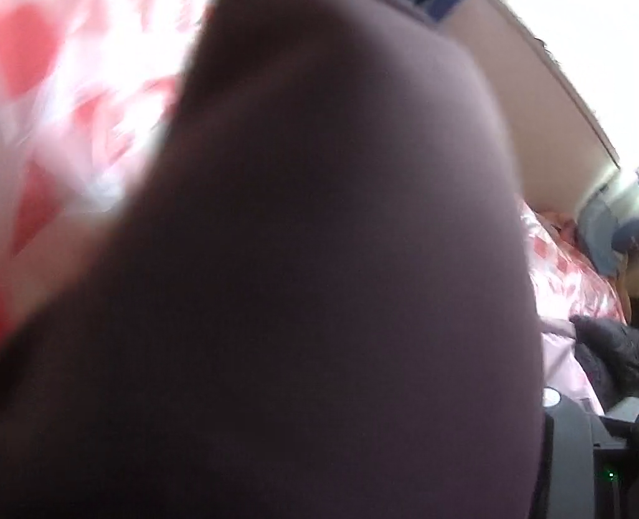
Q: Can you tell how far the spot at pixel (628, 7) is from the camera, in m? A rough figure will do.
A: 0.86
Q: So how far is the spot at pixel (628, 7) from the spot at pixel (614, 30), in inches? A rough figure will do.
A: 5
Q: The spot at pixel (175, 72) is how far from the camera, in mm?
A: 354
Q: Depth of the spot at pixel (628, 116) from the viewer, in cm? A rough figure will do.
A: 109
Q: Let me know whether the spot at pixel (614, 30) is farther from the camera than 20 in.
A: Yes
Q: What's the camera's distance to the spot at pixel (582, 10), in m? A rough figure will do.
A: 0.94
